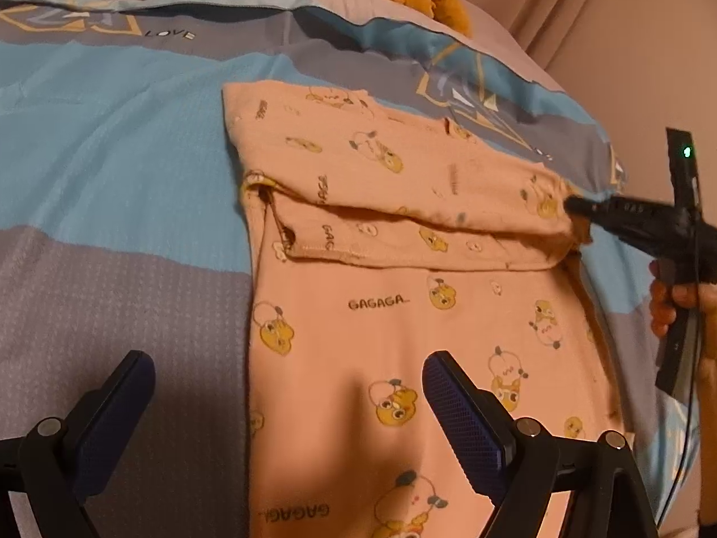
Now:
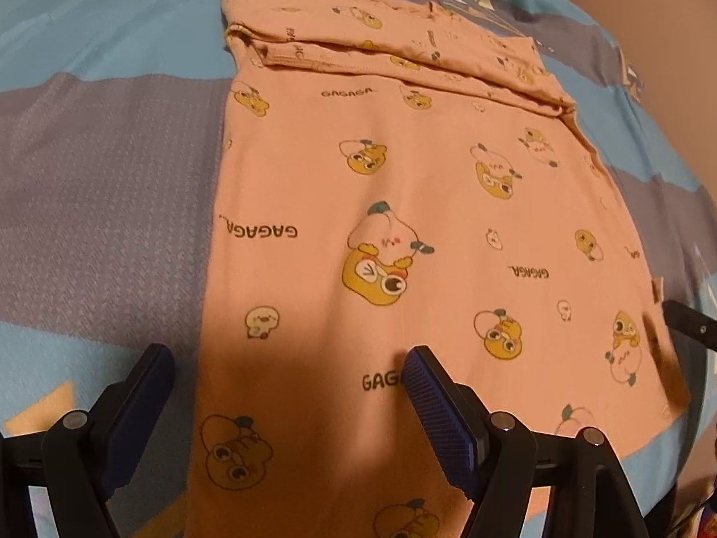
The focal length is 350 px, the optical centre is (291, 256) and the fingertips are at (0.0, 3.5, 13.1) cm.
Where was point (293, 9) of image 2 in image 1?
[313, 146]
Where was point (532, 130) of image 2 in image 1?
[541, 302]
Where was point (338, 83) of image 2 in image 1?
[366, 284]
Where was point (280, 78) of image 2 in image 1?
[304, 276]
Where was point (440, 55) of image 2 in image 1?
[465, 216]
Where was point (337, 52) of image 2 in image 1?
[365, 229]
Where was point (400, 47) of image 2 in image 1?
[431, 214]
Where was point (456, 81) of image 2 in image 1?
[477, 253]
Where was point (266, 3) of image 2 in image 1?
[279, 129]
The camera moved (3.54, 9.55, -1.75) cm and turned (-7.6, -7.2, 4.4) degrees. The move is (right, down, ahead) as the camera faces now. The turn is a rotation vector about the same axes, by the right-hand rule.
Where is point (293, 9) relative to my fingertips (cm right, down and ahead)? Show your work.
Match in image 1: (313, 146)
Lens distortion: too large to triangulate
Depth ≈ 23.6 cm
Right of the camera ≈ 0.1 cm
Down from the camera ≈ -20.3 cm
From the fingertips = (right, down, depth) - fingertips = (0.1, -20.3, 23.6) - (0.0, 3.5, 13.1) = (0.1, -23.8, 10.5) cm
Between the fingers? no
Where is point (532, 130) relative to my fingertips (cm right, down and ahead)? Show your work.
Match in image 1: (541, 302)
Lens distortion: too large to triangulate
Depth ≈ 22.6 cm
Right of the camera ≈ 20.0 cm
Down from the camera ≈ -10.5 cm
From the fingertips = (right, down, depth) - fingertips = (20.0, -10.5, 22.6) - (0.0, 3.5, 13.1) = (20.0, -14.0, 9.5) cm
Between the fingers? no
